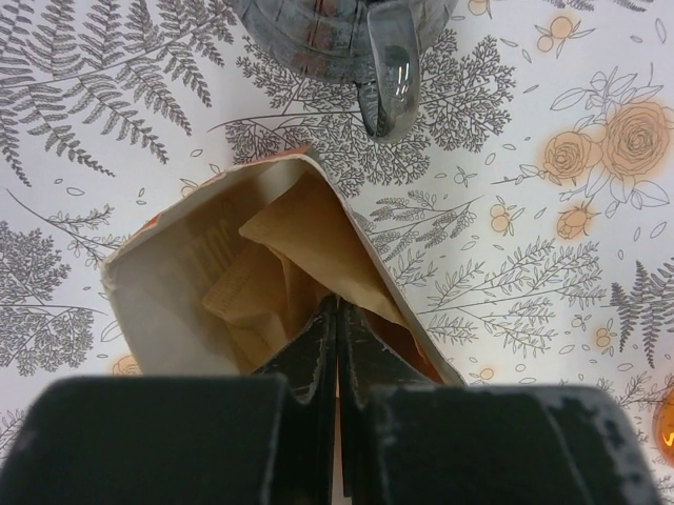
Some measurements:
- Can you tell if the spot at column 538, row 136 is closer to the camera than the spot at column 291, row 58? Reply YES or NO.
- NO
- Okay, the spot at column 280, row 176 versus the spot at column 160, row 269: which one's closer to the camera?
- That's the spot at column 160, row 269.
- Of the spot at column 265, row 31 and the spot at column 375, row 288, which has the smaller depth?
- The spot at column 375, row 288, it seems.
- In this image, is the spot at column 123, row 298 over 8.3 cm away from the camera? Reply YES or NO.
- YES
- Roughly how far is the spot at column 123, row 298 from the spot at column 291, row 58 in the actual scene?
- They're about 12.6 cm apart.
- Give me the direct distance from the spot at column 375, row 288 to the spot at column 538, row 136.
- It's about 14.6 cm.
